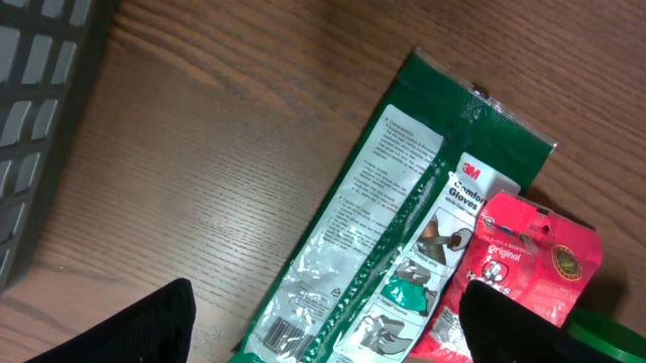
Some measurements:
* **estimated depth of the packet at pixel (x=445, y=151):** 10in.
* **L/R of the packet at pixel (x=445, y=151) w.r.t. gripper:** Right.
* **Up/down to aim the gripper at the barcode at pixel (x=286, y=341) (camera frame):** Down.
* **hand lateral shift for the red snack bag at pixel (x=532, y=255):** Right: 6in.
* **the barcode at pixel (x=286, y=341) L/R of the gripper:** Left.
